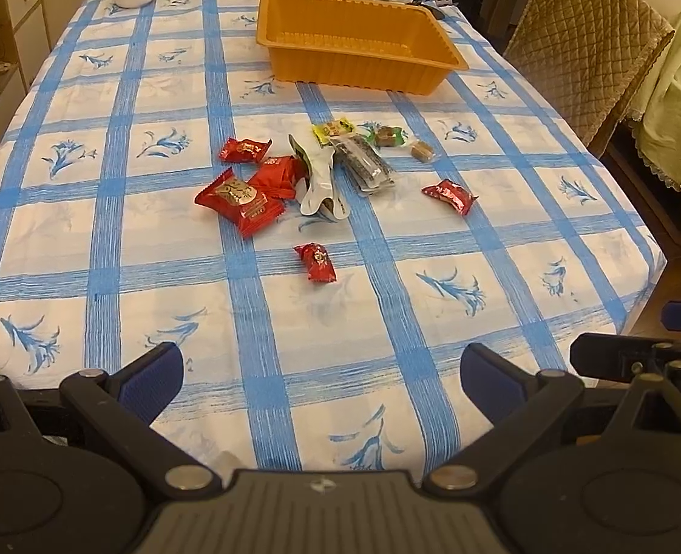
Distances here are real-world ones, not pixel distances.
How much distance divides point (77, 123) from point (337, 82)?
33.4 centimetres

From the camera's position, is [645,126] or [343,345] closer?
[343,345]

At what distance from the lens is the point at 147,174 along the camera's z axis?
16.26 inches

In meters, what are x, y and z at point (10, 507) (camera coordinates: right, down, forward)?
(-0.046, 0.034, 0.045)

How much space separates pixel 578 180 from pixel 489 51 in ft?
1.16

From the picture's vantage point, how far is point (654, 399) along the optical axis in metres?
0.08

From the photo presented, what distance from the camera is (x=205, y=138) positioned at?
0.46m

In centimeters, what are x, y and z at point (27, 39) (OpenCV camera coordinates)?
(-103.7, -76.3, 107.7)

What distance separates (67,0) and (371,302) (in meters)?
1.63

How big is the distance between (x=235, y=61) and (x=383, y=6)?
26.0cm

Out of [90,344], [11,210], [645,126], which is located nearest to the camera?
[90,344]

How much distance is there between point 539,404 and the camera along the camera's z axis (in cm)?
8.2

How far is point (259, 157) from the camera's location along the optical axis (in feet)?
1.42

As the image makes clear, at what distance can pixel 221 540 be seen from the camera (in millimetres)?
49

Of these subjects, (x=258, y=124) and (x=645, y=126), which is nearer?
(x=258, y=124)

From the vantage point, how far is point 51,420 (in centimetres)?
8.1

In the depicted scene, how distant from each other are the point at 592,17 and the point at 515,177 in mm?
765

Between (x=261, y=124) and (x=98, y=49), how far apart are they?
12.95 inches

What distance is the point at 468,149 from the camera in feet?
1.72

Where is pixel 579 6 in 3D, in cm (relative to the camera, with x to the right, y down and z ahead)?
(62.8, -67.4, 89.2)

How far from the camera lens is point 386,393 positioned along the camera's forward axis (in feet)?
1.06

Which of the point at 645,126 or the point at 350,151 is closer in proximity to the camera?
the point at 350,151

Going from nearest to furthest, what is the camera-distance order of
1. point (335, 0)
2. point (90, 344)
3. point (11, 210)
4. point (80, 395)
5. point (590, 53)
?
point (80, 395) < point (90, 344) < point (11, 210) < point (335, 0) < point (590, 53)
